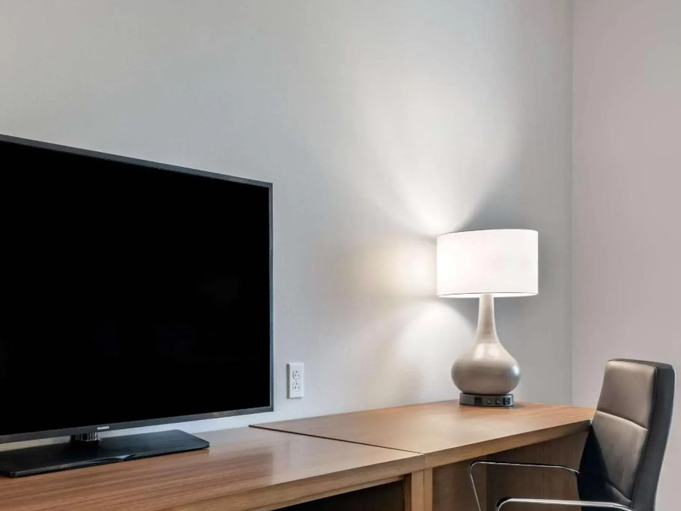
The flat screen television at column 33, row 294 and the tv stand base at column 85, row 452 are forty centimetres apart.
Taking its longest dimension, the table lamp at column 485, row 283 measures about sixty-three centimetres.
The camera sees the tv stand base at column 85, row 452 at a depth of one hundred ninety-eight centimetres.
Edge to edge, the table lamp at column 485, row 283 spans thirty-five centimetres.
